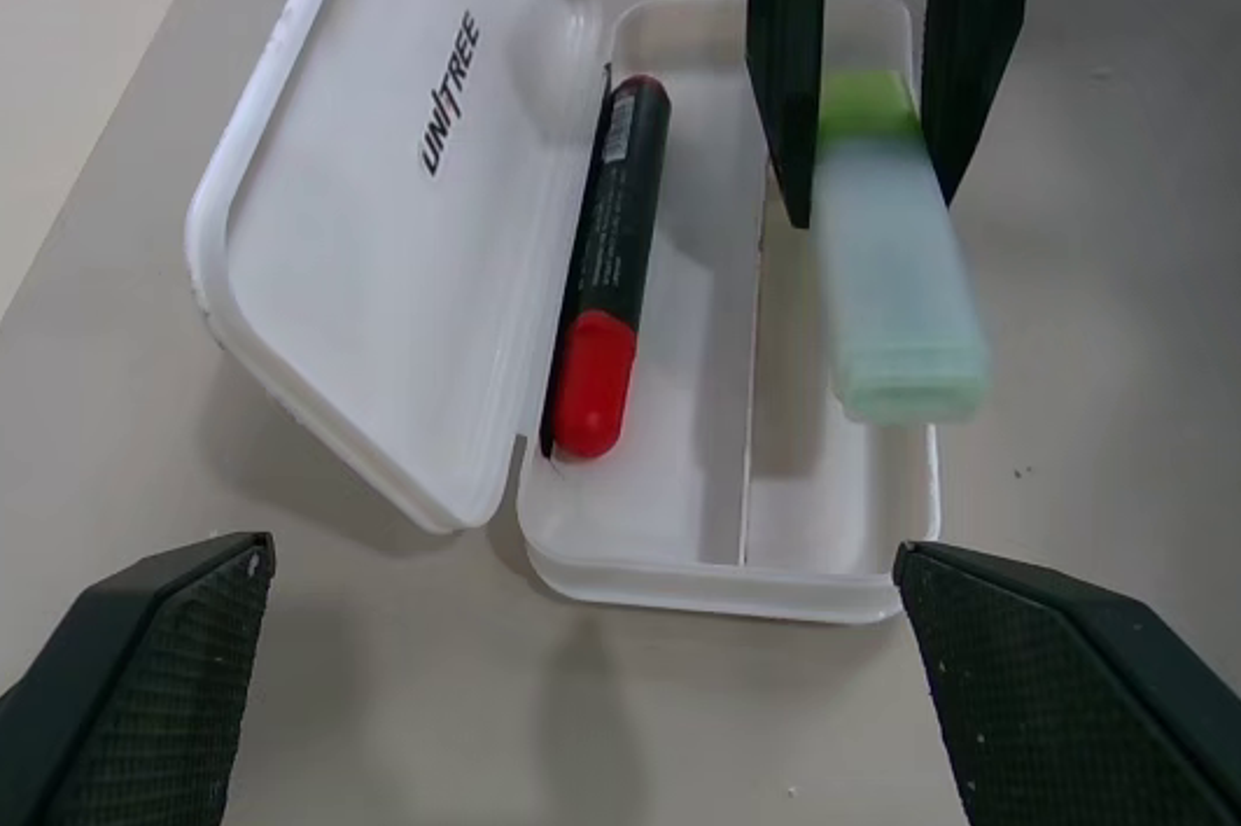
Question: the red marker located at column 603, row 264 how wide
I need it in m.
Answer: I'd estimate 0.016 m.

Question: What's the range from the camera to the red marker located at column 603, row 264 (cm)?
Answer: 21.9 cm.

